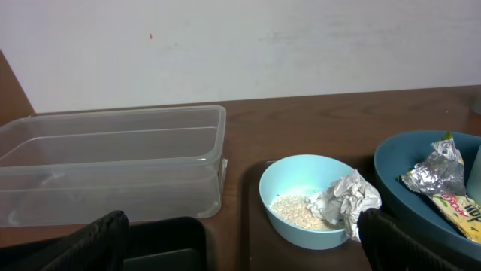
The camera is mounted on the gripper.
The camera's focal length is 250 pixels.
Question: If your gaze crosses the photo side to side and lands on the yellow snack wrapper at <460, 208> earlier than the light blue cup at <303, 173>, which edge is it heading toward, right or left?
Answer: Left

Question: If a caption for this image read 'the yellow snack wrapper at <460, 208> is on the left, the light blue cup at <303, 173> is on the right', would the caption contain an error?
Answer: Yes

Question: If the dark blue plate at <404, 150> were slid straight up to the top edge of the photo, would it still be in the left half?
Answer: No

